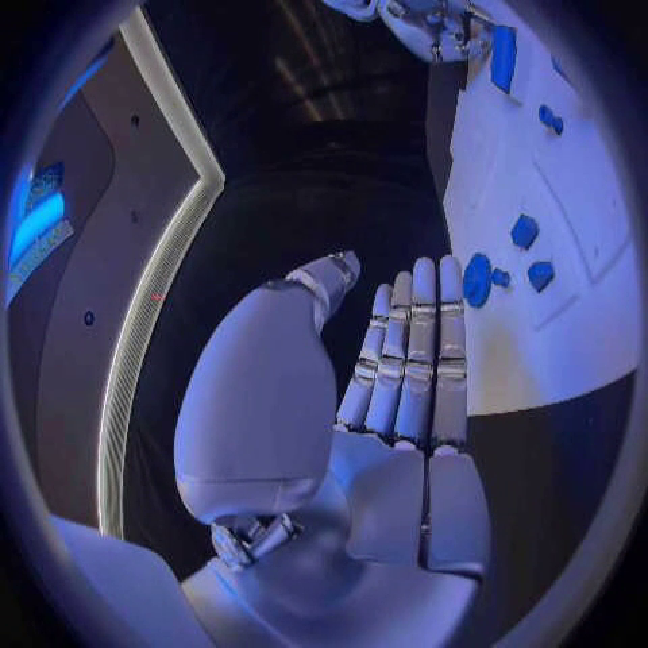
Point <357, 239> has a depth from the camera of 79.4 cm.
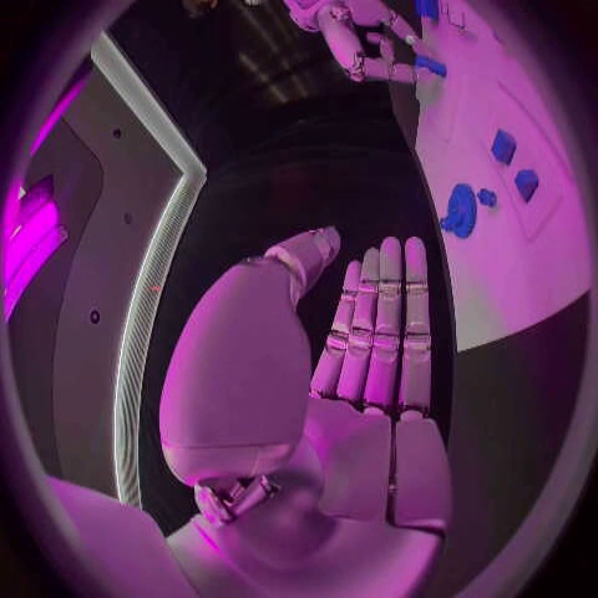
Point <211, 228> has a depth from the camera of 105.7 cm.
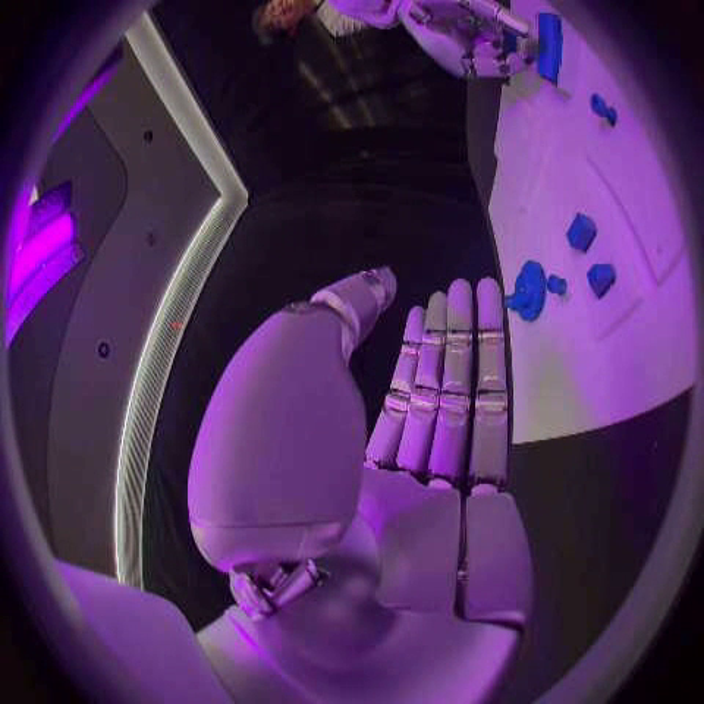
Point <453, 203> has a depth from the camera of 78.0 cm.
